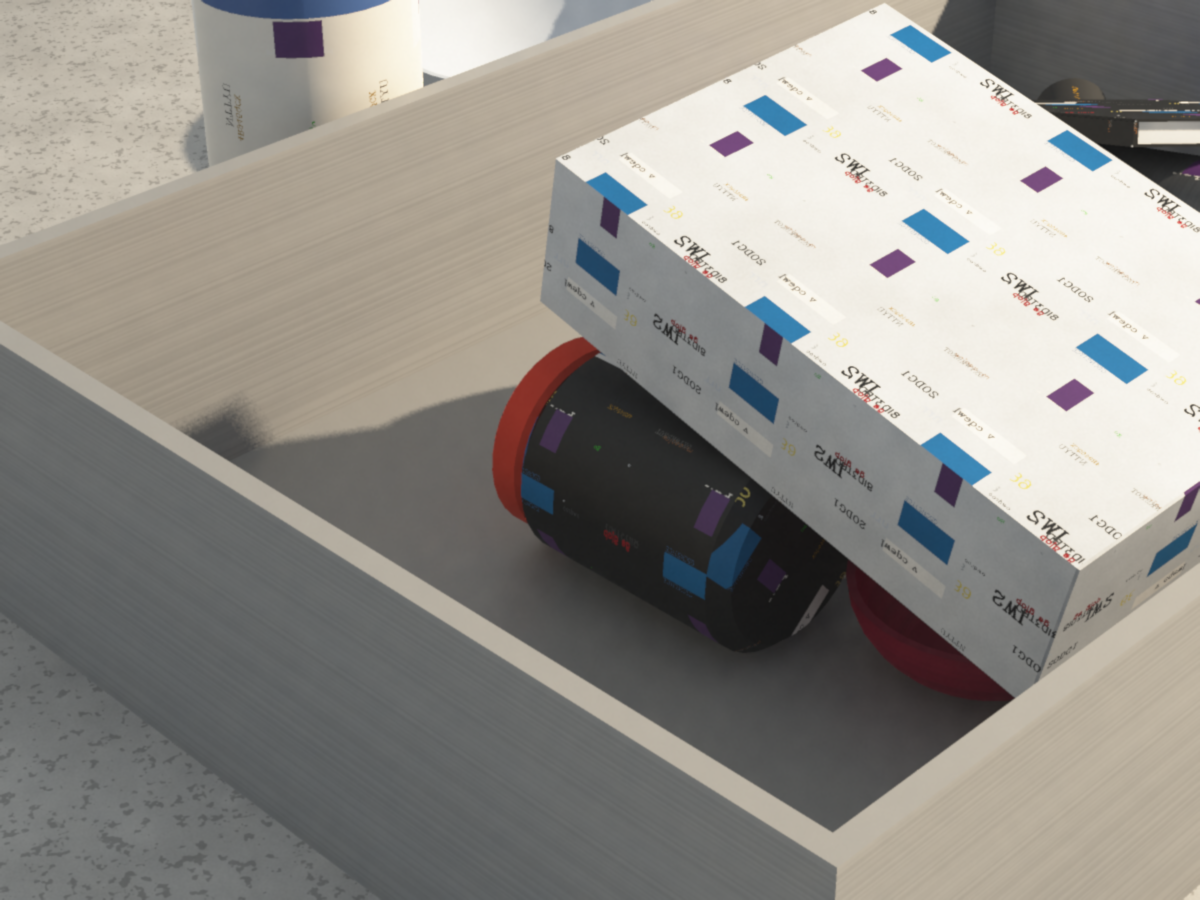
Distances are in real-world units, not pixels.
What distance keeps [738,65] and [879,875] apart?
550 mm

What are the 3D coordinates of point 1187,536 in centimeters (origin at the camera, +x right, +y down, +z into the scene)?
(17.4, 2.6, 67.8)

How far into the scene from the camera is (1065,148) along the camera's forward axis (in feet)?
2.50

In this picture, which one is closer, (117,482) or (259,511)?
(259,511)

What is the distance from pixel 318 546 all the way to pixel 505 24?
0.60 m

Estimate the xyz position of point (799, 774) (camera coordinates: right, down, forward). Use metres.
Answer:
(0.063, 0.102, 0.720)

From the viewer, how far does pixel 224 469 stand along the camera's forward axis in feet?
2.15

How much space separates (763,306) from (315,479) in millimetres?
242

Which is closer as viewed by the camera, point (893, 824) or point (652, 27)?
point (893, 824)

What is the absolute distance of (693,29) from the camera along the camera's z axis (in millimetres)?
979

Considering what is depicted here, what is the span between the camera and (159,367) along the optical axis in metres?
0.84

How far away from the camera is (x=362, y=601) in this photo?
2.028 ft

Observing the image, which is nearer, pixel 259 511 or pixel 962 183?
pixel 259 511

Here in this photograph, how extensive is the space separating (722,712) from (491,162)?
279 millimetres

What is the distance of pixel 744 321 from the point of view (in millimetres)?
693

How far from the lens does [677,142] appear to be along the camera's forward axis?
2.440 feet

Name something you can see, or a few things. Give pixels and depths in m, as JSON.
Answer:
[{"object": "box", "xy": [910, 328], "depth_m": 0.691}]

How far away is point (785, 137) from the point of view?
751mm
